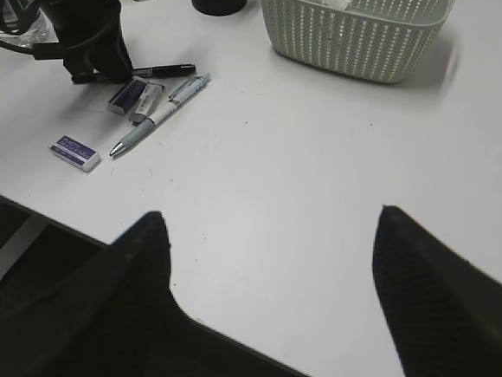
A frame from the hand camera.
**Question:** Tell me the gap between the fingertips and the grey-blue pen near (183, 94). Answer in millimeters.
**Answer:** 363 millimeters

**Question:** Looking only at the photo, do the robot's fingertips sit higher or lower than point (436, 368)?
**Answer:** higher

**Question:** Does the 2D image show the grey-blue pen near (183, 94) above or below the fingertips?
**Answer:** above

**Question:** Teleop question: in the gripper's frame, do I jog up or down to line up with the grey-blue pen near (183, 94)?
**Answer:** down

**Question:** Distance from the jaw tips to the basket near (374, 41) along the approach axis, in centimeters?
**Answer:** 34 centimeters

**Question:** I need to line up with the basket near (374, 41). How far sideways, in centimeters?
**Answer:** 11 centimeters to the right

